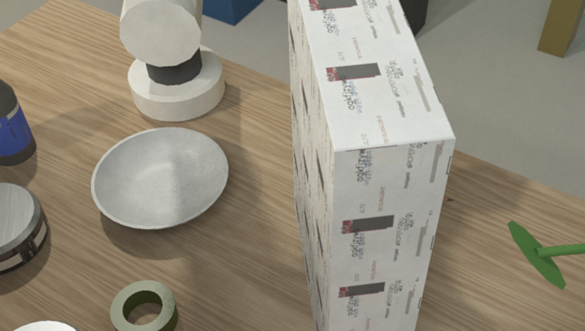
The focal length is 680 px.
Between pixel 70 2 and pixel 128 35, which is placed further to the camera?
pixel 70 2

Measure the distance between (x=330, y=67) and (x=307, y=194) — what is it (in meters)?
0.148

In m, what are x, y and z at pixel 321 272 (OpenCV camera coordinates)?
(0.018, 0.069, 0.436)

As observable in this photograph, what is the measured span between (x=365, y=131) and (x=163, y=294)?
11.61 inches

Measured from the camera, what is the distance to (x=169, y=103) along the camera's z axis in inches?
27.03

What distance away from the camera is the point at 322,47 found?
1.173 feet

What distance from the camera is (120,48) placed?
799 mm

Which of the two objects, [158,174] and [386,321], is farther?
[158,174]

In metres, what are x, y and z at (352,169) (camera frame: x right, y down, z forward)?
(0.028, 0.002, 0.317)

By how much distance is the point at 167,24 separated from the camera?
24.69 inches

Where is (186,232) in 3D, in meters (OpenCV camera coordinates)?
(-0.096, 0.061, 0.611)

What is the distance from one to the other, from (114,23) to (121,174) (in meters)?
0.268

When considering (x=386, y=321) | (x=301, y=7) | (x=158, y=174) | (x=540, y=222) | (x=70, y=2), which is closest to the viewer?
(x=301, y=7)

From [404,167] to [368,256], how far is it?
0.071 metres

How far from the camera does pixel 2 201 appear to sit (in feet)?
1.953

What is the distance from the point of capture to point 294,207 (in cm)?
62.4

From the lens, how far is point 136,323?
0.549 m

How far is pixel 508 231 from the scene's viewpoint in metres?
0.603

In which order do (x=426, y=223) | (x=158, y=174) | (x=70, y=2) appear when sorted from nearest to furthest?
(x=426, y=223)
(x=158, y=174)
(x=70, y=2)

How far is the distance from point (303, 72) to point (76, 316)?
0.299 metres

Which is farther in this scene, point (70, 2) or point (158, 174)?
point (70, 2)

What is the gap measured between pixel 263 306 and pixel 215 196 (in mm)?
109

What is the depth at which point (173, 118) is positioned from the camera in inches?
27.63
